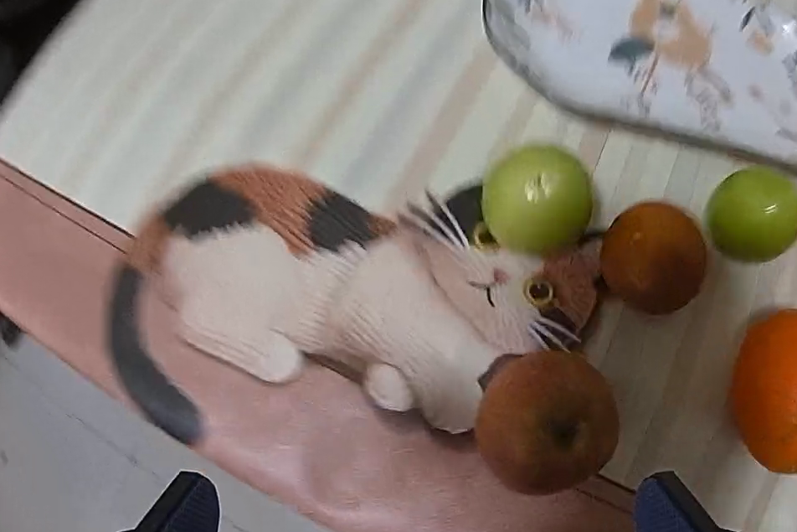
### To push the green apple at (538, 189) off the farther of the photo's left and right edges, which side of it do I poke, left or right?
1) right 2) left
1

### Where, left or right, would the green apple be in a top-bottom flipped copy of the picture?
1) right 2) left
1

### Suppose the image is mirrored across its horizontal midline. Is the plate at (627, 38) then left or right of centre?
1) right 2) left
1

